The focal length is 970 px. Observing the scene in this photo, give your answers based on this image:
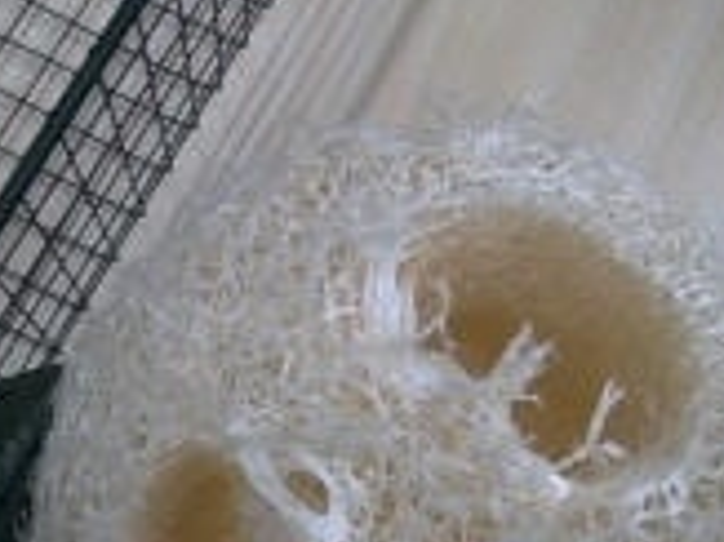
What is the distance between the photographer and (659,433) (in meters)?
0.073

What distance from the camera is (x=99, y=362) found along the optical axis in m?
0.075

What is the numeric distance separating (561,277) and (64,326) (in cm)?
17.4

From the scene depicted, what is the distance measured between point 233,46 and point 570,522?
0.687 feet

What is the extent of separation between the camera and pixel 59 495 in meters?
0.071

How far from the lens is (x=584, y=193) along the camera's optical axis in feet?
0.262

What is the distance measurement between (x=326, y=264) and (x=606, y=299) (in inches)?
0.89

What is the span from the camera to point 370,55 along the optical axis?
0.260 m

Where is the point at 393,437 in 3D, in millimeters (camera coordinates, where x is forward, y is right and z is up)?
(69, 2, -12)

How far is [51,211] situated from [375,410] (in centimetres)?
18.7

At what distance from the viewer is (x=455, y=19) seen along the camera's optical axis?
0.870 feet

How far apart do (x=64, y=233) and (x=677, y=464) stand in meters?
0.195

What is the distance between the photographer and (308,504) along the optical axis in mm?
68

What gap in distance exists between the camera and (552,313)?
81mm

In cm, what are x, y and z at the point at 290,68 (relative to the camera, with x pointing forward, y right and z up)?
(25.6, -1.9, 5.2)

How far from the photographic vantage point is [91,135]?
24.4cm

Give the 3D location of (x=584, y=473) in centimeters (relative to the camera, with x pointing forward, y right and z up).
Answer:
(7.4, 1.7, -1.6)

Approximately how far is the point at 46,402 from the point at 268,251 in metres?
0.028
